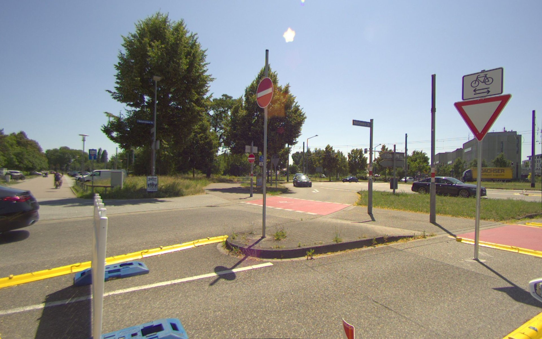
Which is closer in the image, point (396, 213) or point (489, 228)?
point (489, 228)

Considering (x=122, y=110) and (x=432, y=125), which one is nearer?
(x=432, y=125)

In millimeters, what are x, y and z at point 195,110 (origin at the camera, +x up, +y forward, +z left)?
(4238, 20190, 5645)

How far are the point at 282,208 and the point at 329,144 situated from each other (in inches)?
2554

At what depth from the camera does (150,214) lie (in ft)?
31.1

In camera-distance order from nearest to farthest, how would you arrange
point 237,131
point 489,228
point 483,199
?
point 489,228, point 483,199, point 237,131

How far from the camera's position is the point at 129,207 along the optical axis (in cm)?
1120

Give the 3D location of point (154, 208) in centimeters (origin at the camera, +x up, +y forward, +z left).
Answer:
(-143, 1119, 477)

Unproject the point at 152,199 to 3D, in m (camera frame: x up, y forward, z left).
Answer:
(-1.39, 14.48, 6.29)

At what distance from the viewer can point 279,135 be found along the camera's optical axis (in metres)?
26.9

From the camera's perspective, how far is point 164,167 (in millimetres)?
39454

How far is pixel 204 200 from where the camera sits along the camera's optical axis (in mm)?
14495

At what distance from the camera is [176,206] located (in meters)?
12.0

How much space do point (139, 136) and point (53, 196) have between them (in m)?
13.6

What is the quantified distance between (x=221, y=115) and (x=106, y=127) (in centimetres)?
2692

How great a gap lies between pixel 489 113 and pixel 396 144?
1556 cm

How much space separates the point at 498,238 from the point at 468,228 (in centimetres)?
125

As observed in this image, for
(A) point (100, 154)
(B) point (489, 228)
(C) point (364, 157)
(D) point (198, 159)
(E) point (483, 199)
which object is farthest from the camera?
(C) point (364, 157)

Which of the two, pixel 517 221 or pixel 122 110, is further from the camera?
pixel 122 110

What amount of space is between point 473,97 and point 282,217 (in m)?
5.86

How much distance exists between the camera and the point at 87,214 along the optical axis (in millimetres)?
6618

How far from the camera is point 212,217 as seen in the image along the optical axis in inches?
344

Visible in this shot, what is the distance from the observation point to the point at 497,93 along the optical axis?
16.3 ft
